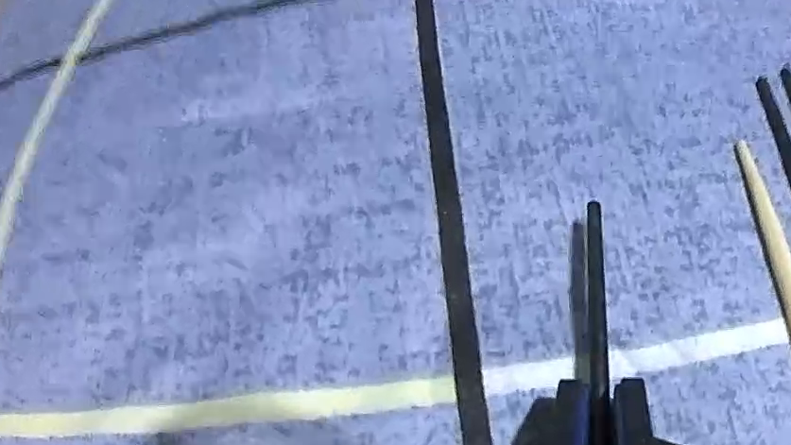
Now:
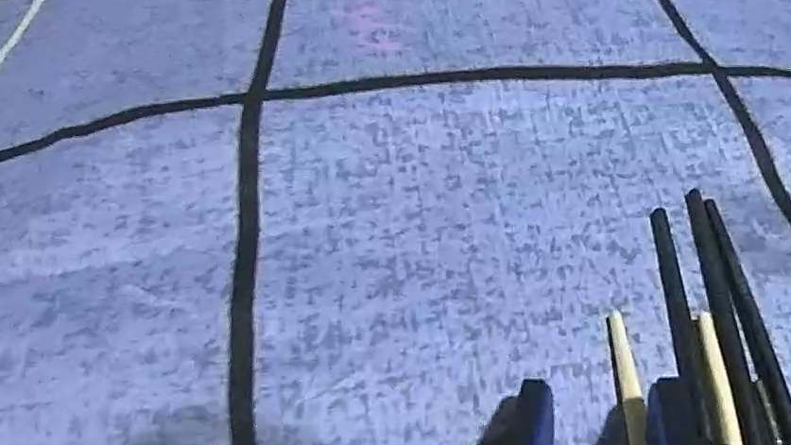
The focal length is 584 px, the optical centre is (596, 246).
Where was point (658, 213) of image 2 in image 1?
[761, 80]
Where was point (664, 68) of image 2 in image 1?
out of view
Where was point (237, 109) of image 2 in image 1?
out of view
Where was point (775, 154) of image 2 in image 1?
out of view
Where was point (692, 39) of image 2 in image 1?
out of view
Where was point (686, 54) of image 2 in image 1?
out of view
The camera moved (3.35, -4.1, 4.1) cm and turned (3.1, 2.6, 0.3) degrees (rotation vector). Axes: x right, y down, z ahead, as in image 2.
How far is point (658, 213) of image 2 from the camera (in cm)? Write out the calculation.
Match in image 1: (761, 80)
Lens distortion: too large to triangulate
Estimated depth ≈ 16.9 cm
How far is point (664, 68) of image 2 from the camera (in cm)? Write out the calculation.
Match in image 1: out of view, so can't triangulate
Estimated depth ≈ 20.9 cm
